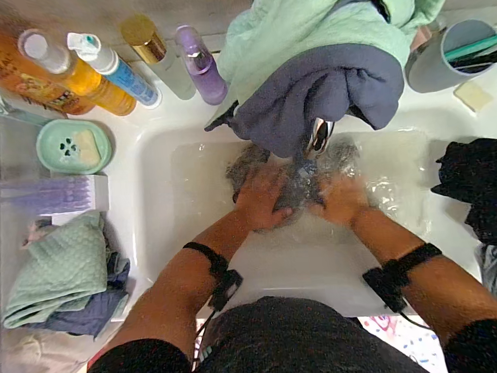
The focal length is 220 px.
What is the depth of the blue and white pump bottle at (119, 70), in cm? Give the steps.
Edges: (70, 32), (158, 104)
Actual span ≈ 18.2 cm
Apparent span = √((158 − 70)² + (104 − 32)²) = 114 px
Distance from the camera = focal length × actual span / apparent span = 220 × 18.2 / 114 = 35.1 cm
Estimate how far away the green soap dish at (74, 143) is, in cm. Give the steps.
Edges: (35, 146), (112, 146)
Actual span ≈ 14.9 cm
Apparent span = 112 − 35 = 77 px
Distance from the camera = focal length × actual span / apparent span = 220 × 14.9 / 77 = 42.6 cm
